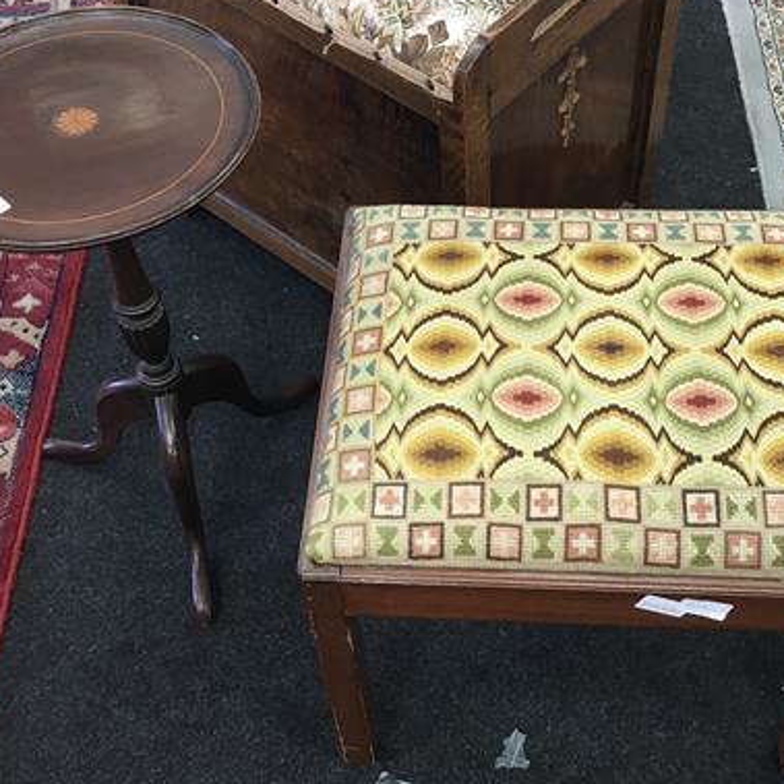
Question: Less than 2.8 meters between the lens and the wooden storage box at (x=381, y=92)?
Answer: Yes

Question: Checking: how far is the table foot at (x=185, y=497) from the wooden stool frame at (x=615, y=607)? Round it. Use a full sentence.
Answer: The vector from the table foot at (x=185, y=497) to the wooden stool frame at (x=615, y=607) has a length of 0.5 meters.

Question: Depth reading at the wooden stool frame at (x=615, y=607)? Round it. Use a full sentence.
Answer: From the look of it, the wooden stool frame at (x=615, y=607) is 1.3 meters from the camera.

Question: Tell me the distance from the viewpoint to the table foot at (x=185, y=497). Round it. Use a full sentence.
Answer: In this image, the depth of the table foot at (x=185, y=497) is roughly 1.6 meters.

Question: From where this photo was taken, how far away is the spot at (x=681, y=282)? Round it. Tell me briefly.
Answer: The scene depth at the spot at (x=681, y=282) is 1.3 meters.

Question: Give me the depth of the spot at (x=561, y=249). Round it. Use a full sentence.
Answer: The range from the camera to the spot at (x=561, y=249) is 1.4 meters.

